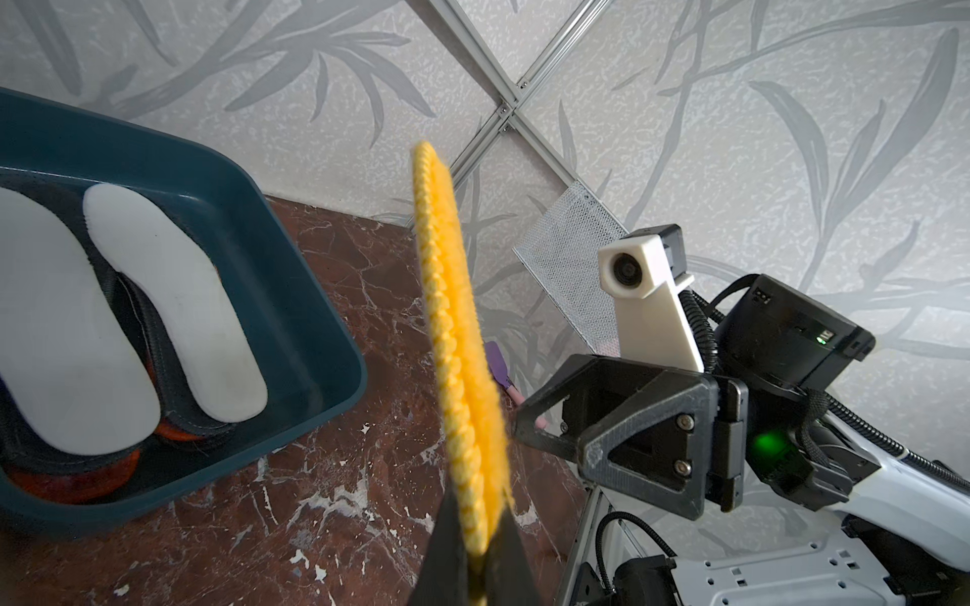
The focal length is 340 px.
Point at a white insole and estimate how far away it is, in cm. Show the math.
Position in the image: (139, 241)
Opposite edges: (108, 183), (256, 413)
Apparent size = sqrt((256 - 108)^2 + (413 - 183)^2) = 274 px
Real size: about 23.6 cm
Distance = focal length * real size / apparent size = 340 * 23.6 / 274 = 29.3 cm
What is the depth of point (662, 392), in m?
0.170
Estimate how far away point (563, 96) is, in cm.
75.0
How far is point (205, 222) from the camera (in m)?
0.420
